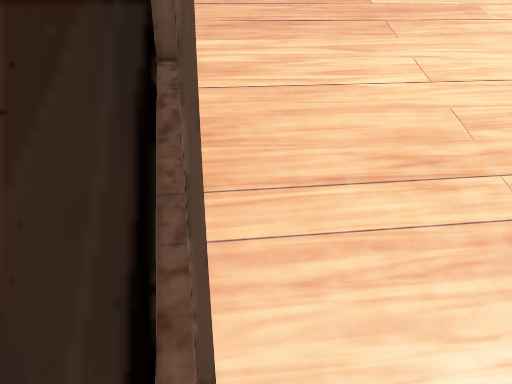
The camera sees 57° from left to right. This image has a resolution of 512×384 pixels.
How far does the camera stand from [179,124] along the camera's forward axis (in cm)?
113.0

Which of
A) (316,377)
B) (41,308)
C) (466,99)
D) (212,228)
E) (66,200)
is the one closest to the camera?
(41,308)

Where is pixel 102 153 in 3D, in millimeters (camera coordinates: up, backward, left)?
(29, -354, 114)

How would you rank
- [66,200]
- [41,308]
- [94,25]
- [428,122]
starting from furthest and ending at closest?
[428,122] > [94,25] > [66,200] > [41,308]

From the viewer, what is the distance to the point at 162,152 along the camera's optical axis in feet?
3.46

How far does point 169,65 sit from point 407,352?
956mm

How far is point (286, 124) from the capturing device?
115.6 centimetres

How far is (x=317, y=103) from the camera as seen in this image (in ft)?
4.03

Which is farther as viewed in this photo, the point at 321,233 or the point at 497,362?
the point at 321,233

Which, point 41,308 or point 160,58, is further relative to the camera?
point 160,58

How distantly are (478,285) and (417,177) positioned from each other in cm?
28.4

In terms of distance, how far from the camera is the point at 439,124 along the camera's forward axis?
119.7cm

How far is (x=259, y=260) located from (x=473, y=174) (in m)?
0.55

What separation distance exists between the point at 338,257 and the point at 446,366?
0.817ft

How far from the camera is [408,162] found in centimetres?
108.2

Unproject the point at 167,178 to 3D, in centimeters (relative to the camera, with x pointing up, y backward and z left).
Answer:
(2.8, -99.5, 18.5)

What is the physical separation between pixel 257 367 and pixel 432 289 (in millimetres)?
344

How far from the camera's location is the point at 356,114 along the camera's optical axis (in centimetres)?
120.5

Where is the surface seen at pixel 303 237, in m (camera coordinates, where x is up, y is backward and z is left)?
(-0.086, -0.904, -0.090)

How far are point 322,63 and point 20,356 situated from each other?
1317 mm

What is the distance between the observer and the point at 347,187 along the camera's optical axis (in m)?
1.01

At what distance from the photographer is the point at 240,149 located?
1078 millimetres

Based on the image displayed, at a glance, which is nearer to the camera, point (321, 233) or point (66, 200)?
point (66, 200)
